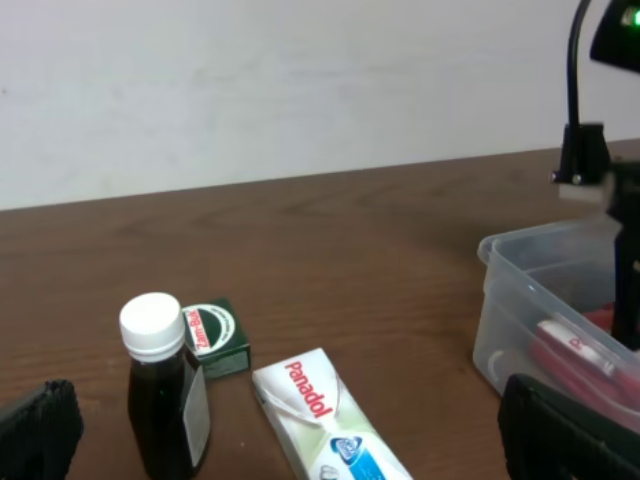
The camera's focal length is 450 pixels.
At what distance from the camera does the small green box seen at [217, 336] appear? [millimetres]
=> 314 millimetres
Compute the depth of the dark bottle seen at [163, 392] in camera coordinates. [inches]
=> 8.3 inches
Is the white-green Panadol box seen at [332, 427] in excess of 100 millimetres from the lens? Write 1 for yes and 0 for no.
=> 1
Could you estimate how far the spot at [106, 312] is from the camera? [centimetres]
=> 37.2 centimetres
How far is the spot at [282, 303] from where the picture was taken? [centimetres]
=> 39.1 centimetres
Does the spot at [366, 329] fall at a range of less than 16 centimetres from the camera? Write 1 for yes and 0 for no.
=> 0
